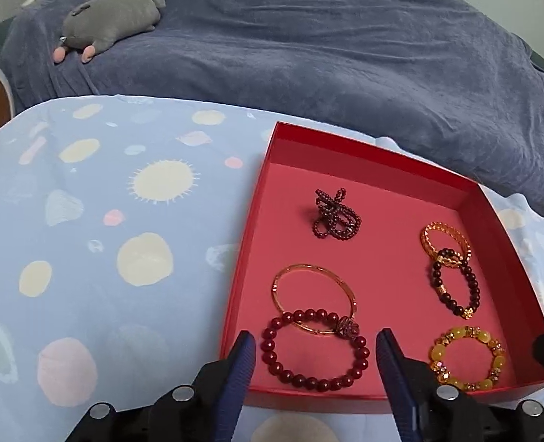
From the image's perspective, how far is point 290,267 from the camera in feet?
0.71

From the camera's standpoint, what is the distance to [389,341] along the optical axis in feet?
0.32

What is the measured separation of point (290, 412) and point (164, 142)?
0.968ft

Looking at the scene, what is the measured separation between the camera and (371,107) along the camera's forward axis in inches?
29.80

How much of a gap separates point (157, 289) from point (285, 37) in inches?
41.96

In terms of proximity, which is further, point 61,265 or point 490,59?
point 490,59

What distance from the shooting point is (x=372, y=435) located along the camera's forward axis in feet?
0.44

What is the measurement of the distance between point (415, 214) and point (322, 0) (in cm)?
106.9

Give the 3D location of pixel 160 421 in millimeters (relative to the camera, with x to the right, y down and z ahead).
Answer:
(-31, 51, 62)

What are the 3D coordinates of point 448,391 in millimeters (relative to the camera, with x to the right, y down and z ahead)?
(49, 47, 63)

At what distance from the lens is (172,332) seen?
6.64 inches

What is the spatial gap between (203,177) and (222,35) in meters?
0.97

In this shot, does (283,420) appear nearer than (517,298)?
Yes

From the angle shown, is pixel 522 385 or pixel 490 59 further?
pixel 490 59

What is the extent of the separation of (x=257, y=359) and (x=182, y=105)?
35.8 cm

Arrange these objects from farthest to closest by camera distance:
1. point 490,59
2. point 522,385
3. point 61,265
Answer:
point 490,59 → point 61,265 → point 522,385

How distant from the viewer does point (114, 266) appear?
0.20 m

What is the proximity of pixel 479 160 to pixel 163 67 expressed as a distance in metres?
1.00

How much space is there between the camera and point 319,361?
0.550 feet

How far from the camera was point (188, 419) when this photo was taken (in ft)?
0.22

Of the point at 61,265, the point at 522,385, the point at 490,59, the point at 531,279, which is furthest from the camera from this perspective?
the point at 490,59

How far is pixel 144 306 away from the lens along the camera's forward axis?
0.18m

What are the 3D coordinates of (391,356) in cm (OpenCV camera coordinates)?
(4.1, 4.7, 9.0)
